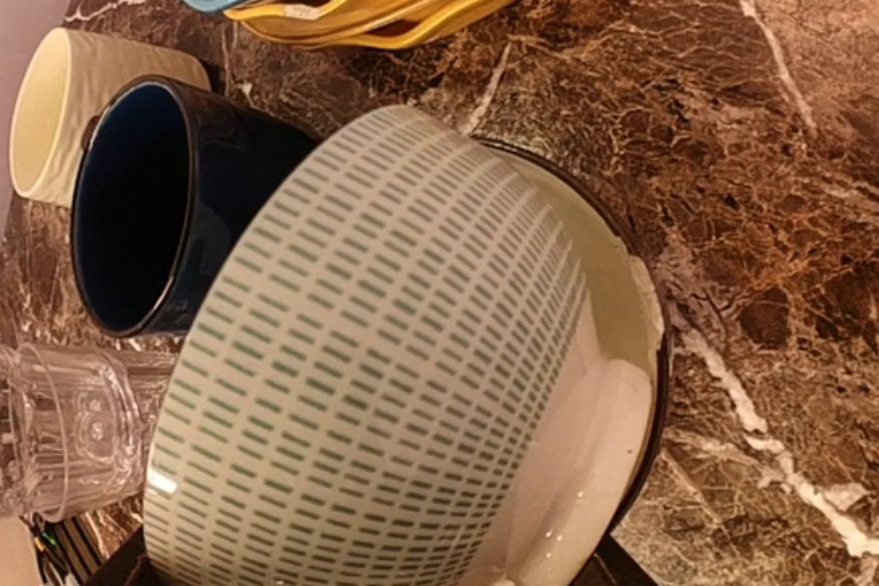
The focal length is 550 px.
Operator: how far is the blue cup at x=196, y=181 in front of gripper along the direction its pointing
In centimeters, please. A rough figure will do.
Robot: About 8 cm.
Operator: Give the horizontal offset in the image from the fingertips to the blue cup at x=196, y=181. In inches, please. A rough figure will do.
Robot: Left: 2 in.
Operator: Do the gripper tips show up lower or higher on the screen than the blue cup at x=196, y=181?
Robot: Lower.
